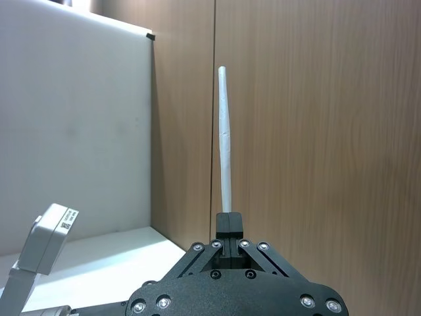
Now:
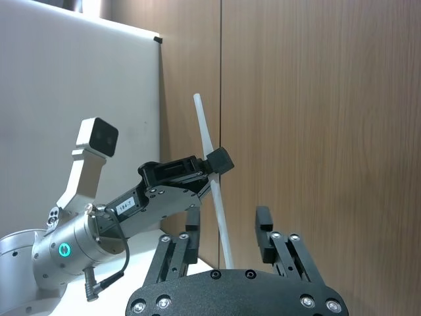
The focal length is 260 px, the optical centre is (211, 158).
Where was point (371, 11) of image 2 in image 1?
[361, 16]
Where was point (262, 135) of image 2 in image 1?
[254, 133]
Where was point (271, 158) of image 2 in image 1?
[262, 156]
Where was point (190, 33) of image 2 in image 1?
[183, 31]
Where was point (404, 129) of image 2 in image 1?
[390, 130]
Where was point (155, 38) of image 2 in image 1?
[148, 35]
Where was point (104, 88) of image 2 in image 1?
[96, 84]
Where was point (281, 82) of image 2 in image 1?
[274, 82]
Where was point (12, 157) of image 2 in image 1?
[0, 152]
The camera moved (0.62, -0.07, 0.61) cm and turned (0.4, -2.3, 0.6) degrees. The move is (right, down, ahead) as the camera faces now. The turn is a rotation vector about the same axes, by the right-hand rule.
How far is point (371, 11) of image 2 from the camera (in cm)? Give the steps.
In image 1: (361, 16)
Lens distortion: small
With the camera's turn undone = (361, 16) rotated by (-0.4, 2.3, -0.6) degrees = (373, 13)
Disparity in x = 373 − 371 = 2 px, too small to triangulate
Estimated depth ≈ 33.2 cm
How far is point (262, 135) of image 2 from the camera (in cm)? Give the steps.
In image 1: (254, 133)
Lens distortion: small
With the camera's turn undone = (254, 133) rotated by (-0.4, 2.3, -0.6) degrees = (265, 134)
Disparity in x = 265 − 262 = 3 px, too small to triangulate
Estimated depth ≈ 50.8 cm
